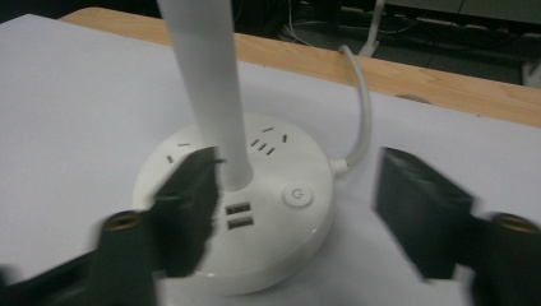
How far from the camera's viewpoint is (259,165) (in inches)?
6.57

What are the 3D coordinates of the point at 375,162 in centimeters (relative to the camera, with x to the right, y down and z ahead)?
(7.8, 0.7, 20.6)

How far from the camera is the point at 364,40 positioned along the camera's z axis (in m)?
1.794

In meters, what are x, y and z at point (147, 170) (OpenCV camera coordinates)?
(-0.074, 0.011, 0.168)

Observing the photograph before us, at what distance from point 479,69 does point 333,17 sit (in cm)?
95.8

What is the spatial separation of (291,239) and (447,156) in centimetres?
14.9

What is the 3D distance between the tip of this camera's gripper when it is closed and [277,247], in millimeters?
45

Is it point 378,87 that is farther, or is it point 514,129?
point 378,87

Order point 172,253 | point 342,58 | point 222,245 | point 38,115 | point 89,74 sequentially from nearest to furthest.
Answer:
point 172,253
point 222,245
point 38,115
point 89,74
point 342,58

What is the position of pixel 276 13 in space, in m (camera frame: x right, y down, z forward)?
(0.039, -0.893, 1.770)

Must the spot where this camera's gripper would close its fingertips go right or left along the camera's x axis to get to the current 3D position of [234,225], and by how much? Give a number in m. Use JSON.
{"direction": "left", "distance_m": 0.027}

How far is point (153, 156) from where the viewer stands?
17.5 centimetres

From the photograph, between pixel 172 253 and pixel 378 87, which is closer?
pixel 172 253

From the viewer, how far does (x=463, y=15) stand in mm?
1730

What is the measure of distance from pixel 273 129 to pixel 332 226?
73mm

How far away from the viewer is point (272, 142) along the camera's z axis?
0.589 ft

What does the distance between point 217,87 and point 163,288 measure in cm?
11.3

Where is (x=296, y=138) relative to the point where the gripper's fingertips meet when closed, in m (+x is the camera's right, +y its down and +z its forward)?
(0.009, -0.016, 0.070)

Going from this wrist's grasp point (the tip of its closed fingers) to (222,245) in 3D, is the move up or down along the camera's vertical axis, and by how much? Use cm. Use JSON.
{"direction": "down", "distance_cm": 3.9}

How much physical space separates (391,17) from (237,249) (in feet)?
7.211

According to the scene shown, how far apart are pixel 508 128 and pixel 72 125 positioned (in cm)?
37.3

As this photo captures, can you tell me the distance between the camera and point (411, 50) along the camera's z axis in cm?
170.8

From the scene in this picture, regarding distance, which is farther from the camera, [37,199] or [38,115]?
[38,115]

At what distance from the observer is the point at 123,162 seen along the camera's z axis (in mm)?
212

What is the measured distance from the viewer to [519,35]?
169.1 cm

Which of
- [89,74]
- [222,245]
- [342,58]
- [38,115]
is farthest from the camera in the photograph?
[342,58]

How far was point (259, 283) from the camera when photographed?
0.133 metres
